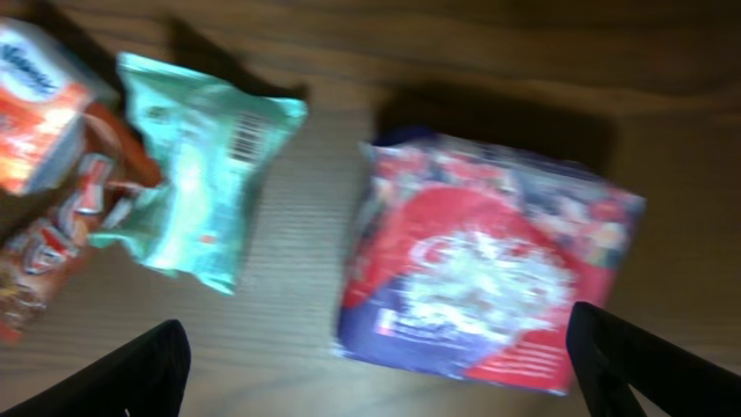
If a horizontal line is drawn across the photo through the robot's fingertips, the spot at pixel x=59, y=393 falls below it.
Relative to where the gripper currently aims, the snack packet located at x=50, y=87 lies 15.4 cm to the left and 4.9 cm up.
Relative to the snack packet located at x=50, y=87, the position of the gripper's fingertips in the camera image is lower.
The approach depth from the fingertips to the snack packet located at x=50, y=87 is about 11.5 cm.
